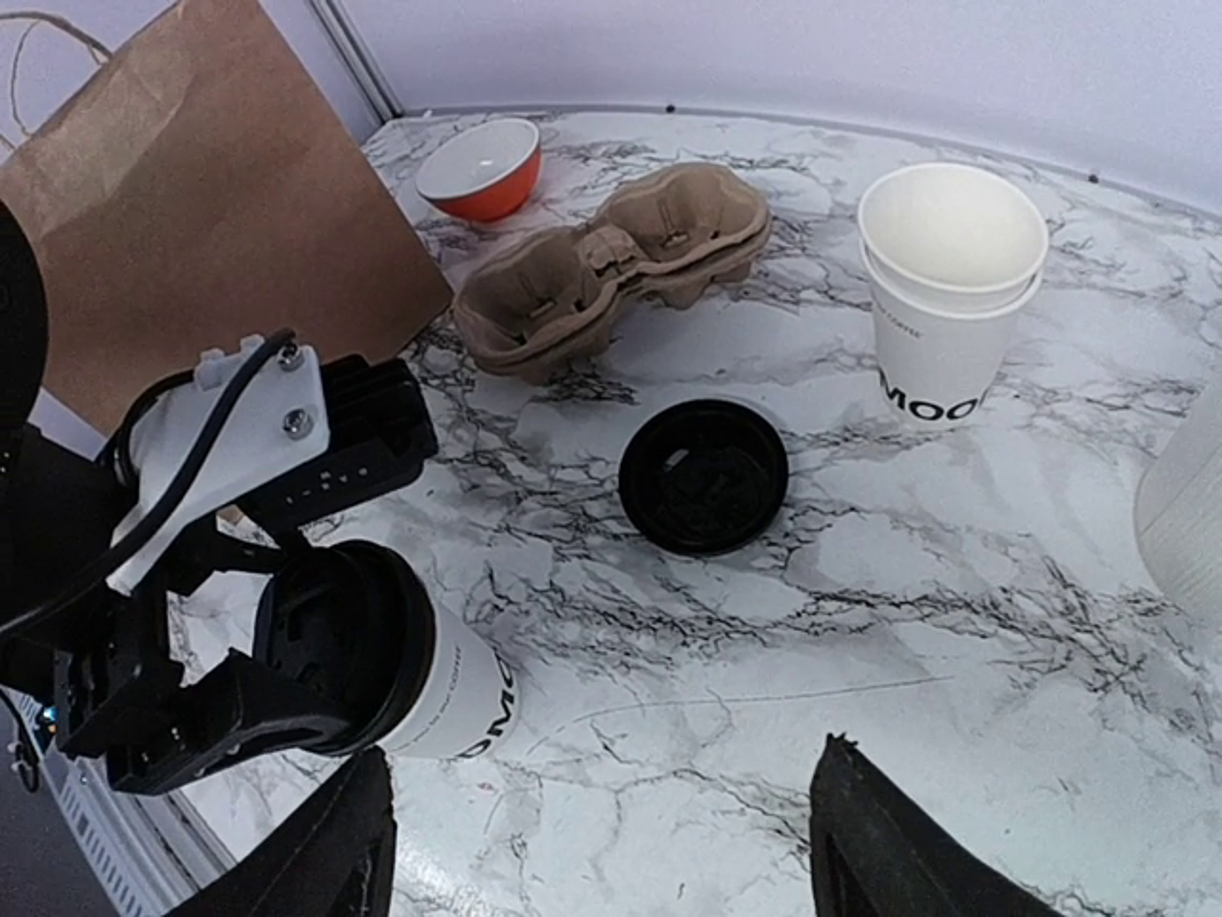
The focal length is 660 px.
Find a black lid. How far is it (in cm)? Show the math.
Position in the image: (707, 467)
Edges: (619, 477), (787, 477)
Span in pixels = 787 - 619 = 168 px
Actual span ≈ 8.9 cm
Depth = focal length × actual span / span in pixels = 660 × 8.9 / 168 = 35.0 cm
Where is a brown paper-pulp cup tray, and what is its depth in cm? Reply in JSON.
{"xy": [684, 228], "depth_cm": 45.4}
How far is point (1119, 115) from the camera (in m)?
0.354
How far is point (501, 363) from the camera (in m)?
0.383
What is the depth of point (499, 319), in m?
0.445
